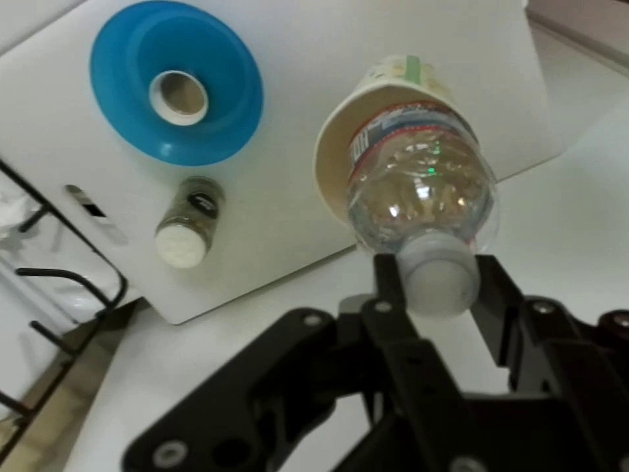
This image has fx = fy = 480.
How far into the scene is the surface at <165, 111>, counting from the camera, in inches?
15.7 inches

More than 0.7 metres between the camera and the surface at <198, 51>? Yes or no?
no

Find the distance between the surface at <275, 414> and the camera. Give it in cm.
9.9 centimetres

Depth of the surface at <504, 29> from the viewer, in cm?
36.9 centimetres

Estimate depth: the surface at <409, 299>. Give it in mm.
160 millimetres

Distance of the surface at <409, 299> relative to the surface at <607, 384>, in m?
0.077 metres

